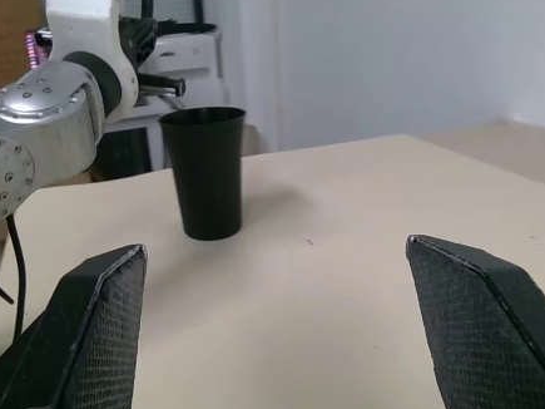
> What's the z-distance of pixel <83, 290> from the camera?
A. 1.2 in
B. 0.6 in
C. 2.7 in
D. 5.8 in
C
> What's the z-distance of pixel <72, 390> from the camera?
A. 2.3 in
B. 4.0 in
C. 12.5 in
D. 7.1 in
A
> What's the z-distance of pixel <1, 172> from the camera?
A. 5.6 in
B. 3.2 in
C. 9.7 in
C
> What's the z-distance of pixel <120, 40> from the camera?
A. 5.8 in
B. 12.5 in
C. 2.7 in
B
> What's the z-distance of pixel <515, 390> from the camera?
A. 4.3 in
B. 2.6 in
B
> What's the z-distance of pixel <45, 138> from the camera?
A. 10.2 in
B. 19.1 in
A
